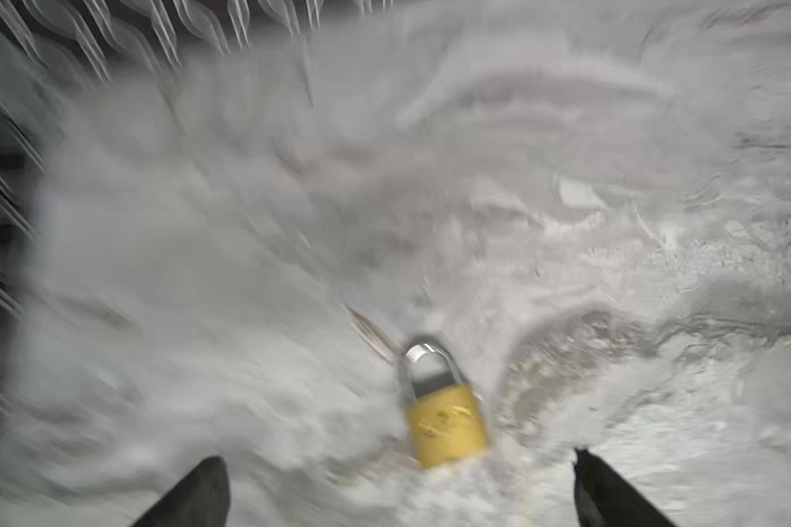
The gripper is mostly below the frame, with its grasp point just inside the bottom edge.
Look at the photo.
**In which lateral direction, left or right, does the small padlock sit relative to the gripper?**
Right.

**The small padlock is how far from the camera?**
25.7 centimetres.

